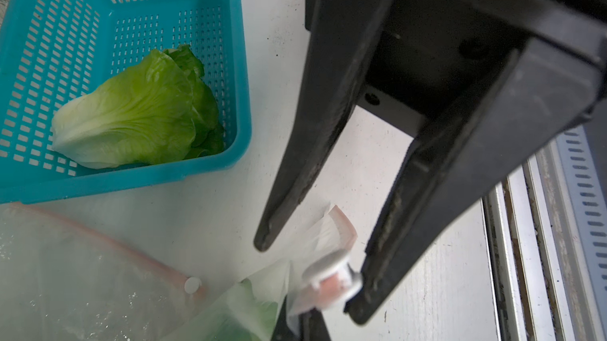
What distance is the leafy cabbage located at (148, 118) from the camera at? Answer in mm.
275 mm.
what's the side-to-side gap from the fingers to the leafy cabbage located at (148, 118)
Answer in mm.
Left 157 mm.
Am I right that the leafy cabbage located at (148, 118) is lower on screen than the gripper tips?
No.
